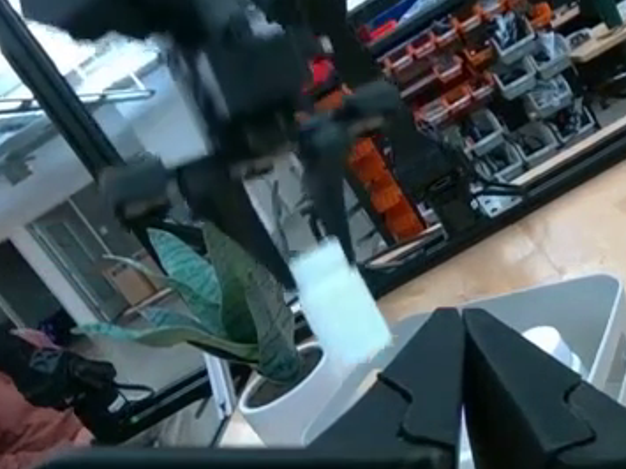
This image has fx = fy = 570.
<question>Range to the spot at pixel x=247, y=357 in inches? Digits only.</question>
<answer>18.8</answer>
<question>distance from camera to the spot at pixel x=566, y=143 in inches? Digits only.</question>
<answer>86.3</answer>
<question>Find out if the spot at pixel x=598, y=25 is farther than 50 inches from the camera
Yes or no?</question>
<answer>Yes</answer>
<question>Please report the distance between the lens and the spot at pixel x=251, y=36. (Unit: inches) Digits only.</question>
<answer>12.2</answer>
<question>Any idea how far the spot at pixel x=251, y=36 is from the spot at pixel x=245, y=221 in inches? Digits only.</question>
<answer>4.0</answer>
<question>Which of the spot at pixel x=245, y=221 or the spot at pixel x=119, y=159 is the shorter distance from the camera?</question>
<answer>spot at pixel x=245, y=221</answer>
